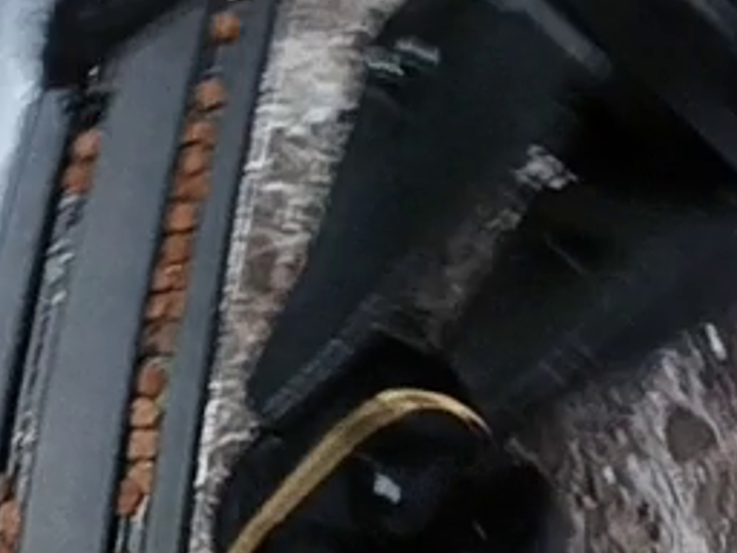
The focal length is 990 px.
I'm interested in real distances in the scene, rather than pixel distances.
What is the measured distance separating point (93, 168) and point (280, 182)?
4.9 cm

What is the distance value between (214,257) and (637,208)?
12.7 cm

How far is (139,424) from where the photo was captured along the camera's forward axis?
238 millimetres

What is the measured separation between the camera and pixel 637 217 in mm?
151

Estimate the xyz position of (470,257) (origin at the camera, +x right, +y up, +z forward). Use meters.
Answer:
(0.015, 0.003, 0.149)

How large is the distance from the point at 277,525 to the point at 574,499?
12.6 centimetres

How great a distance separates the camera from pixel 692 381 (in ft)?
0.871

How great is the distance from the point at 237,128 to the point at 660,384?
0.440ft

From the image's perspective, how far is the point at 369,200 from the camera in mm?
144

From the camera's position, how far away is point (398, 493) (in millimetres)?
139

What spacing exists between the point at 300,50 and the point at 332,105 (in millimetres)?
18

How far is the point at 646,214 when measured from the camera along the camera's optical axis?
151mm

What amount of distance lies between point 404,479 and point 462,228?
37 mm

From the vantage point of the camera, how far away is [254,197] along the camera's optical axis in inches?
9.96

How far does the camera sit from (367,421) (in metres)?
0.140

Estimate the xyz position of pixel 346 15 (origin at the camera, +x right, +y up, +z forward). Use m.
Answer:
(-0.007, 0.073, 0.271)

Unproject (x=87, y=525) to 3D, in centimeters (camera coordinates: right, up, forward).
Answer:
(-6.8, -6.0, 22.8)

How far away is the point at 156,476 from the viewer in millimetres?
233
